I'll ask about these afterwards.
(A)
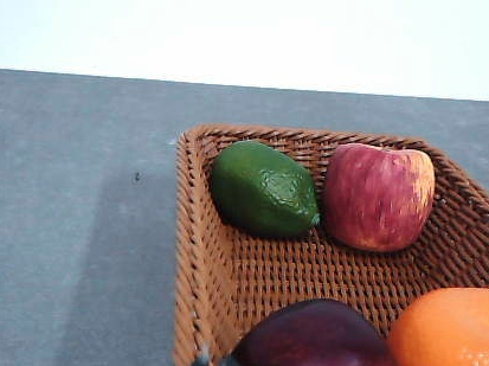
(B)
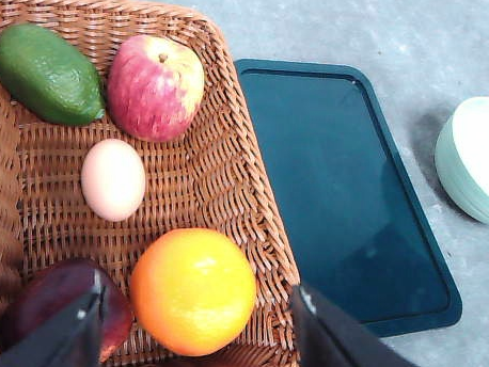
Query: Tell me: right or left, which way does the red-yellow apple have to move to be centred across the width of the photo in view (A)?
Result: left
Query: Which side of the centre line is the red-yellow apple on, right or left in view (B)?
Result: left
